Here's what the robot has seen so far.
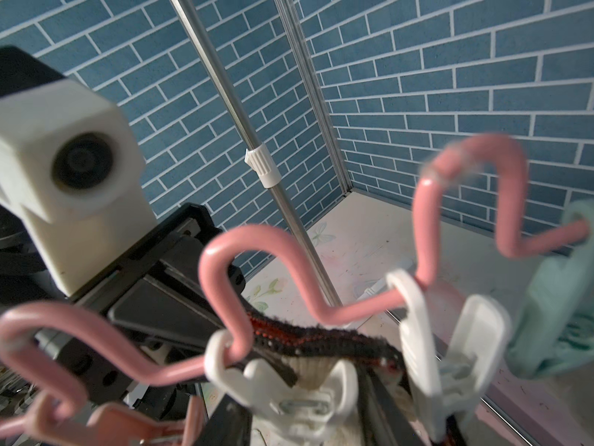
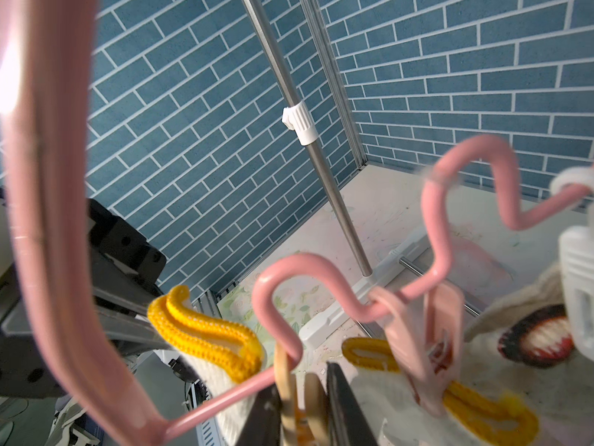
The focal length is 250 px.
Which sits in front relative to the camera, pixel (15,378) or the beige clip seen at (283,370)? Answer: the beige clip seen at (283,370)
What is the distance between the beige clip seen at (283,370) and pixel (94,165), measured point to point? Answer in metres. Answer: around 0.72 meters
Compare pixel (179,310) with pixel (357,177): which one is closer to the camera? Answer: pixel (179,310)
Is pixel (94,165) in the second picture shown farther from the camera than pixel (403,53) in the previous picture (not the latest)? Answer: yes
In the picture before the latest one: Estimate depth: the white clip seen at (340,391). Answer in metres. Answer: around 0.08 meters
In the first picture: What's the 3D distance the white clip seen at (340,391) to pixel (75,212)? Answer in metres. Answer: around 0.10 meters
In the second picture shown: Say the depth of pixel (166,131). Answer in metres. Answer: around 0.64 meters
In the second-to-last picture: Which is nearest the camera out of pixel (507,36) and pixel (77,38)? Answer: pixel (507,36)
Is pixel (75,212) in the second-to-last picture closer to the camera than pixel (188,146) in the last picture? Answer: yes
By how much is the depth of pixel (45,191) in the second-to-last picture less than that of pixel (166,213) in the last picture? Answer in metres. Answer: 0.63 meters
